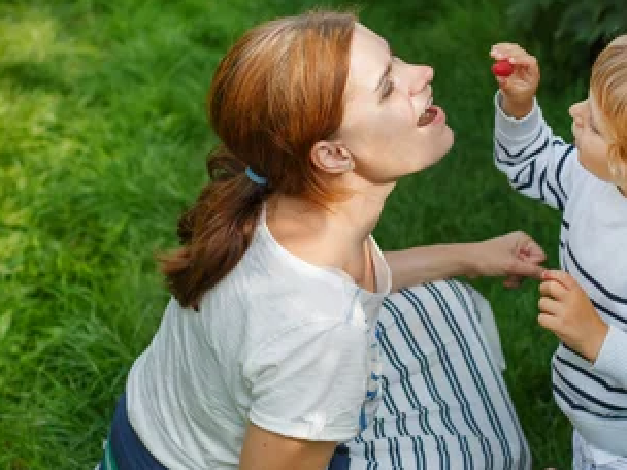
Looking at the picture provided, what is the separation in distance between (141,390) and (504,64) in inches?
32.9

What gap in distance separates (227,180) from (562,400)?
640 millimetres

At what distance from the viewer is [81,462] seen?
9.74 feet

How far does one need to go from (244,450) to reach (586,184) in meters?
0.67

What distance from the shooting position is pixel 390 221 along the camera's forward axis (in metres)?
3.53

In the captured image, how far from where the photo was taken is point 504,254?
2.59m

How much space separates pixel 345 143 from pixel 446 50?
7.36ft

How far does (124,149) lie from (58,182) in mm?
231

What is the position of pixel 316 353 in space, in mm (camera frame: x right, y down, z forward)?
(5, 177, 2080)

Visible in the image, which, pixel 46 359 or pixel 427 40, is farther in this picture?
pixel 427 40

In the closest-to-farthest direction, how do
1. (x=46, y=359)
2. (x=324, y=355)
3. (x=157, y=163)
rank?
(x=324, y=355)
(x=46, y=359)
(x=157, y=163)

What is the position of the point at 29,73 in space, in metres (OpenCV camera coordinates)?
(-0.86, -0.49, 4.33)

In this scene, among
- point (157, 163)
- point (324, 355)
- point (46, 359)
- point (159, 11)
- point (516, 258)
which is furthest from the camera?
point (159, 11)

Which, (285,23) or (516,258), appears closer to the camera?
(285,23)

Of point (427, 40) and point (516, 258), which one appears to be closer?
point (516, 258)

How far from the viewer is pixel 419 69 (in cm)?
220

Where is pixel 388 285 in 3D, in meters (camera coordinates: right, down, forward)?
(0.13, 0.09, 2.35)

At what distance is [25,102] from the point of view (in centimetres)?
416

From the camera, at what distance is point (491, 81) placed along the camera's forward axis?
159 inches

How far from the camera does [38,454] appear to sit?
2976mm

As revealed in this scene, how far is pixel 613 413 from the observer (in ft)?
7.00

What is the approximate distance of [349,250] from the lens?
2.18m

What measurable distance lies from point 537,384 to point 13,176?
161 centimetres
